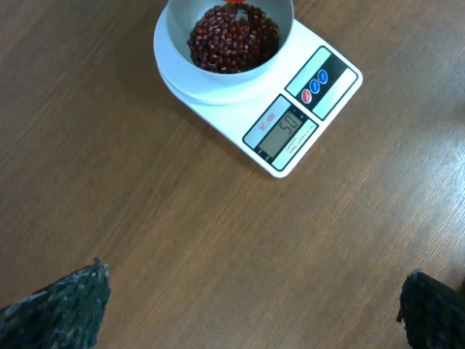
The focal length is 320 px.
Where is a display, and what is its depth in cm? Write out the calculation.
Pixel: (289, 125)
Edges: (265, 152), (295, 116)
Size in pixels = √((295 − 265)² + (152 − 116)²) = 47 px
True size ≈ 5.1 cm
Distance = focal length × true size ÷ size in pixels = 320 × 5.1 ÷ 47 = 34.7 cm
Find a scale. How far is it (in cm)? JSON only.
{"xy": [273, 111], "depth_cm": 34.2}
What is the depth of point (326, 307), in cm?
33.1
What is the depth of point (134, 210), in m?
0.353
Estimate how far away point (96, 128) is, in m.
0.369
